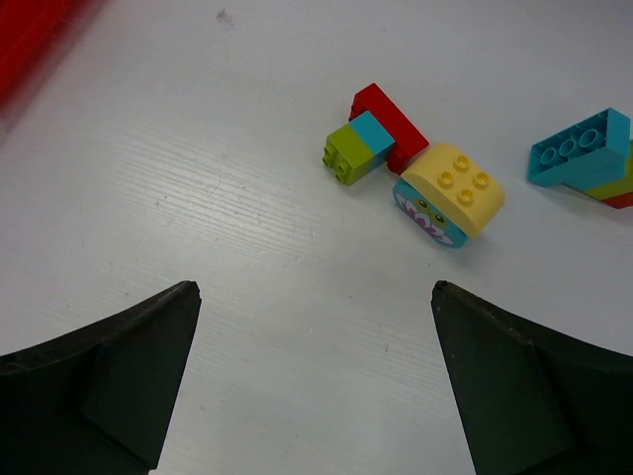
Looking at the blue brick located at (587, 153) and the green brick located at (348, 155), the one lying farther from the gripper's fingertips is the blue brick.
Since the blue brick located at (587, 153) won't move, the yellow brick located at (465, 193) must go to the right in the image to meet it.
